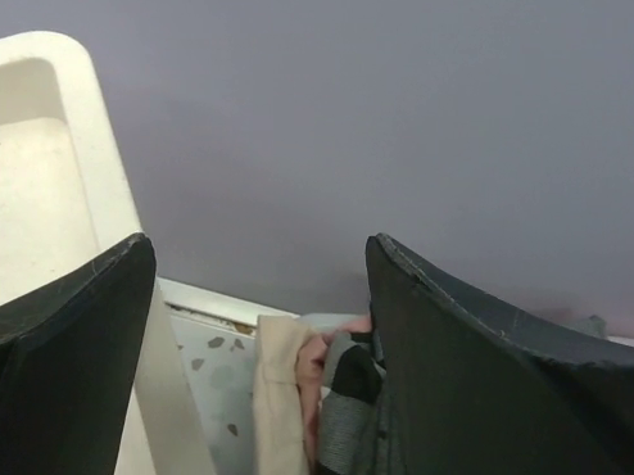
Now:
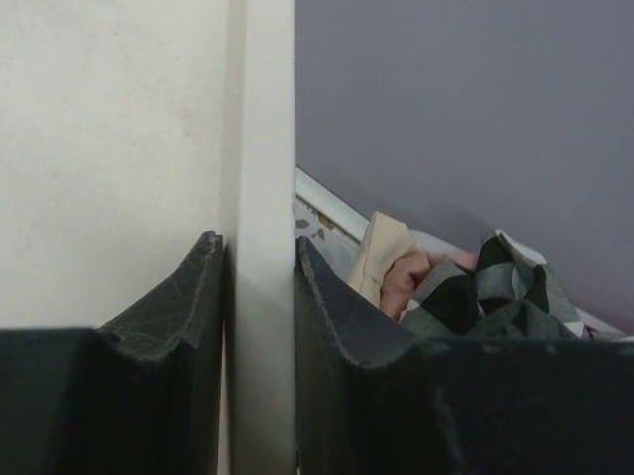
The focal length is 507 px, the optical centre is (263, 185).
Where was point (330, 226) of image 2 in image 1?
[248, 331]
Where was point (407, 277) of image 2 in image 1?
[312, 365]
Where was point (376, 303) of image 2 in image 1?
[293, 404]
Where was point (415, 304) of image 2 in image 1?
[326, 390]
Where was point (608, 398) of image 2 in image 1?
on the gripper
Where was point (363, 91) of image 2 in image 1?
[215, 205]
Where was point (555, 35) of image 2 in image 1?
[329, 113]
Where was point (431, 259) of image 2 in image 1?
[327, 339]
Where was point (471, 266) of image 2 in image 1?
[367, 328]
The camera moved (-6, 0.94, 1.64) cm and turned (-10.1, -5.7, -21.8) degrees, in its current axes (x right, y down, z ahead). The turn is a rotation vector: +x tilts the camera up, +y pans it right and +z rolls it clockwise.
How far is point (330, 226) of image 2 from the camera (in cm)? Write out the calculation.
Same point in image 1: (248, 331)
Lens distortion: small
With the camera's turn undone = (248, 331) rotated by (10.1, 5.7, 21.8) degrees = (262, 234)
Disparity in x = 262 − 330 = -68 px
Pixels from centre = 262 − 263 = -1 px
Depth = (focal length × move right − pixels from centre × move ahead) ÷ disparity = (507 × (-6) − (-1) × 1.64) ÷ (-68) = (-3042 − (-1.64)) ÷ (-68) = -3040.36 ÷ (-68) = 44.7 cm
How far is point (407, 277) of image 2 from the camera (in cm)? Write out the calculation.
Same point in image 1: (312, 365)
Lens distortion: small
With the camera's turn undone = (312, 365) rotated by (10.1, 5.7, 21.8) degrees = (307, 287)
Disparity in x = 307 − 407 = -100 px
Pixels from centre = 307 − 263 = 44 px
Depth = (focal length × move right − pixels from centre × move ahead) ÷ disparity = (507 × (-6) − 44 × 1.64) ÷ (-100) = (-3042 − 72.16) ÷ (-100) = -3114.16 ÷ (-100) = 31.1 cm
